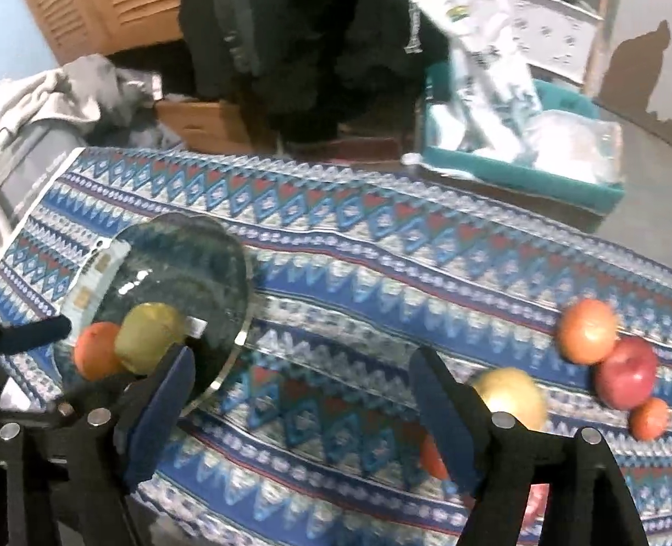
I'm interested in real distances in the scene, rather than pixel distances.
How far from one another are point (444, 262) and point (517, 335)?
0.106 meters

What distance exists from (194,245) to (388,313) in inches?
8.23

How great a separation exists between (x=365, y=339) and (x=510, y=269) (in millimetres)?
171

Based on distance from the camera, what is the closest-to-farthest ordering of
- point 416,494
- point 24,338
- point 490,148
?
point 24,338
point 416,494
point 490,148

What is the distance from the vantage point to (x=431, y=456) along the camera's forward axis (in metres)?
0.219

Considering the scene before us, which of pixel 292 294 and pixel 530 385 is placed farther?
pixel 292 294

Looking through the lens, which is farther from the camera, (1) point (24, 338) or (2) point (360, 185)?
(2) point (360, 185)

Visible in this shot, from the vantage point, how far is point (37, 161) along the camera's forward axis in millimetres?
427

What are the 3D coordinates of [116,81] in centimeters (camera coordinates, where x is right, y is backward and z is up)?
(-55.2, -63.2, 49.5)

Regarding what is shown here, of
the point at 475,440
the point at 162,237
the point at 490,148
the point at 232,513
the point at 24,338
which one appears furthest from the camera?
the point at 490,148

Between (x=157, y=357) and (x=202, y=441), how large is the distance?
0.281 ft

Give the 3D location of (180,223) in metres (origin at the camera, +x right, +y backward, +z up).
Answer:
(-0.168, -0.339, 0.053)

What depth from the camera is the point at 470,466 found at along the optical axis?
0.068 m

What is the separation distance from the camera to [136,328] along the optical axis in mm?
256

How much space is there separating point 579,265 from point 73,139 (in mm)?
852

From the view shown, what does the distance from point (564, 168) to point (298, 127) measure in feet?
2.081

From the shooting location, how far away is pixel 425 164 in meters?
0.465

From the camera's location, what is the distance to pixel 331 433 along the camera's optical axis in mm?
249

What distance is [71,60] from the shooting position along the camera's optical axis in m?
0.694

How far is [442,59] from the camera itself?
19.87 inches

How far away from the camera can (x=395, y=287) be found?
0.315 meters

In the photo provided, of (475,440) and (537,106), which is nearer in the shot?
(475,440)

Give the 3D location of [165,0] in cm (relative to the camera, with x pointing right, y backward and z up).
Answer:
(-35.8, -49.5, 60.4)
